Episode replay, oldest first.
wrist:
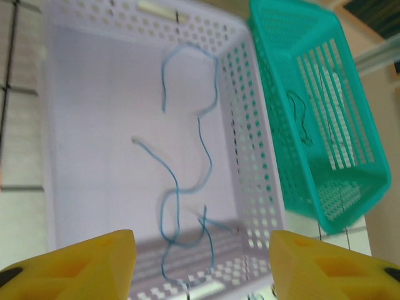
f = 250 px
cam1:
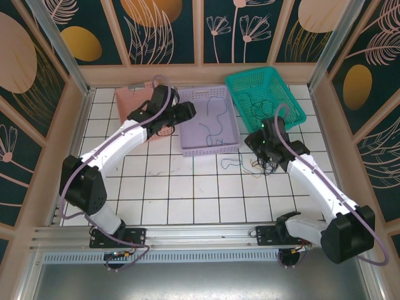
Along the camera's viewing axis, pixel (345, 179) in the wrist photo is 487 millimetres out.
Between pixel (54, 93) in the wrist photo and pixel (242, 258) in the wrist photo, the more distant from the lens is pixel (242, 258) in the wrist photo.
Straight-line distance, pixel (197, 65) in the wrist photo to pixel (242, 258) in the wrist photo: 289 millimetres.
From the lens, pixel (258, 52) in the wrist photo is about 343 millimetres away.
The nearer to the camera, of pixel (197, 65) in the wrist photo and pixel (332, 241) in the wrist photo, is pixel (197, 65) in the wrist photo.
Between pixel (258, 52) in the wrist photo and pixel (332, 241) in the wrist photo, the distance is 398 millimetres.
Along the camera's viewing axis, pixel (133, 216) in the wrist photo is 285 millimetres out.
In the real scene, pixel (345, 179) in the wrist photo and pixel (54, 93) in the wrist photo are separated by 514 millimetres, point to point.
